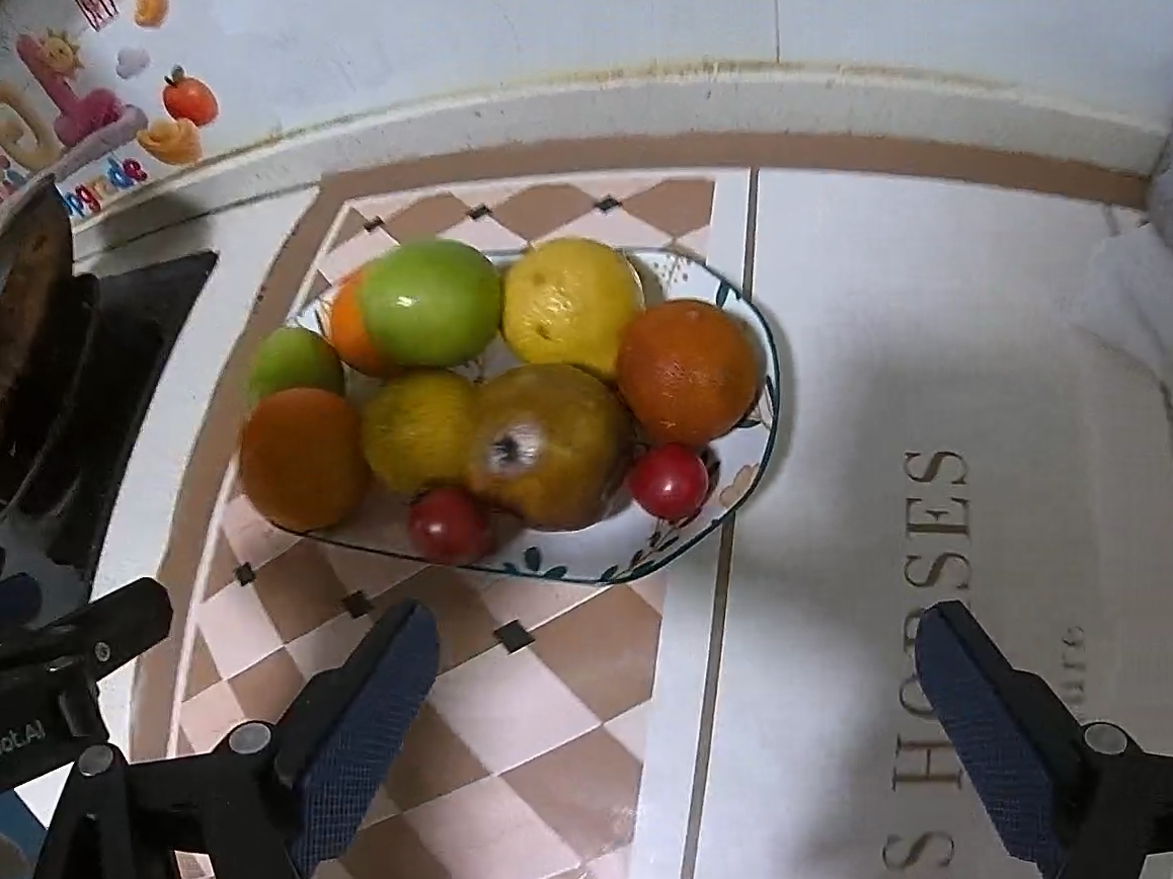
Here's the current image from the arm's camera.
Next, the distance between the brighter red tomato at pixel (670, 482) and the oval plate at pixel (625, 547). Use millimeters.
Just about 33 mm.
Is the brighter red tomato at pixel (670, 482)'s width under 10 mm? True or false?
false
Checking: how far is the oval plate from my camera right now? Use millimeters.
236 mm or so.
